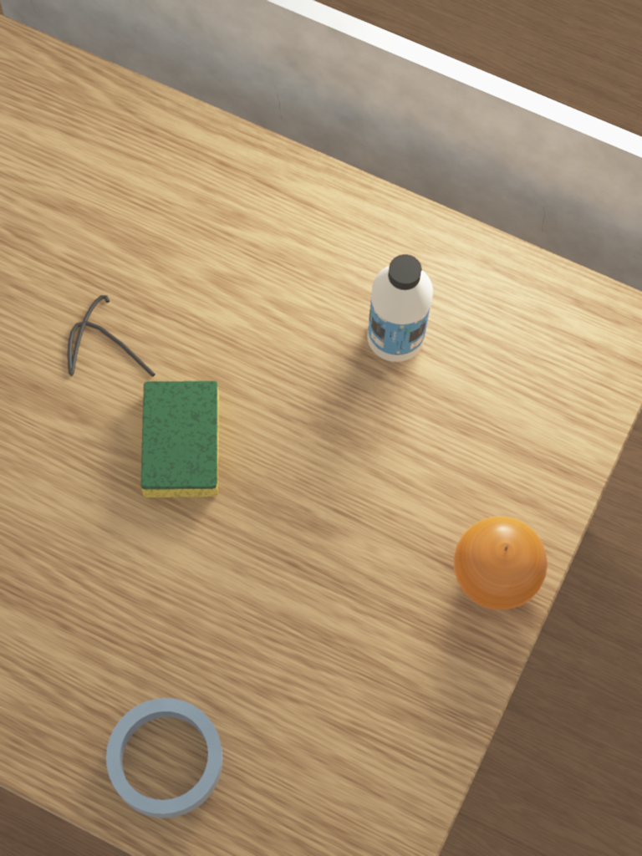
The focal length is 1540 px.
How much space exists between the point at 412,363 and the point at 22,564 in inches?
16.47

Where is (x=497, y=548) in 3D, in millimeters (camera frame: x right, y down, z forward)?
(155, 106, 1342)

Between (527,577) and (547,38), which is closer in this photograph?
(527,577)

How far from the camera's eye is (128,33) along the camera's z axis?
1.679 metres

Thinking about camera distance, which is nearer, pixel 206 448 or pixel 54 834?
pixel 206 448

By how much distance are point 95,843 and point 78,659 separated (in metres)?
0.830

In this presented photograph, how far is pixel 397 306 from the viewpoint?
1400 millimetres

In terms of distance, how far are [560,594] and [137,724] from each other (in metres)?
1.057

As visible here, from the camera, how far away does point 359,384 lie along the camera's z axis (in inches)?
58.44

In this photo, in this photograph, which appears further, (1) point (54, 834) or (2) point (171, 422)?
(1) point (54, 834)

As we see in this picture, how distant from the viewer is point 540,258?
1542mm

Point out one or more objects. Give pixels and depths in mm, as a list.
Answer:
- bottle (399, 309): 1402 mm
- sponge (180, 439): 1429 mm

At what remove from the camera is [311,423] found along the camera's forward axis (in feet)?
4.816

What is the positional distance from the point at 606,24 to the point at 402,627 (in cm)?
160.2

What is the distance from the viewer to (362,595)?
1403 mm

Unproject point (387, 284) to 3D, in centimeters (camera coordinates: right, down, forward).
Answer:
(6.0, -13.0, 139.6)

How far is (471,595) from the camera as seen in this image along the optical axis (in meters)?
1.363

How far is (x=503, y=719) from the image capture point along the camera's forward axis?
2191mm
